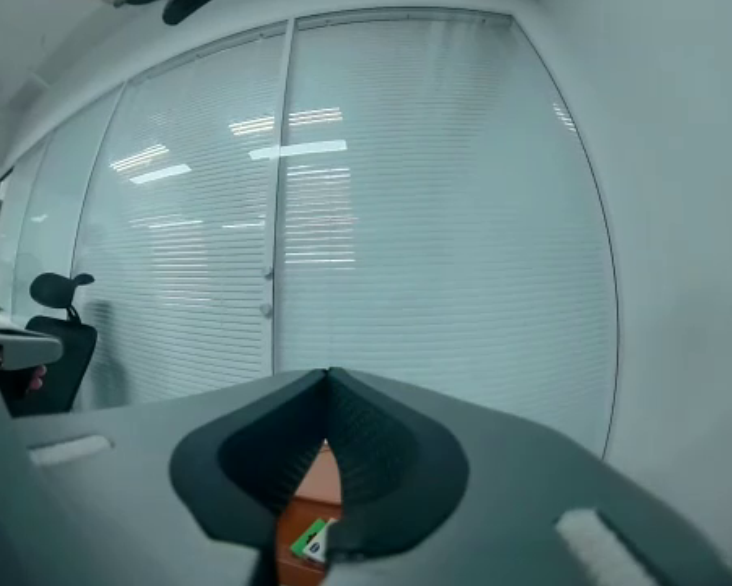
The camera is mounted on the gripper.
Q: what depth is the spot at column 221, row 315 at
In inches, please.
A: ~26.1 inches
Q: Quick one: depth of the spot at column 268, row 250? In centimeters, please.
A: ~64.0 centimeters
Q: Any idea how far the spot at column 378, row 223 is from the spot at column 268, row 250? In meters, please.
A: ~0.317 meters
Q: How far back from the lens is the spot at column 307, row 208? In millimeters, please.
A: ~647 millimeters
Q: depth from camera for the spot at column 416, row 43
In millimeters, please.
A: ~615 millimeters
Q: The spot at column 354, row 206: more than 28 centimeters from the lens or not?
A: yes
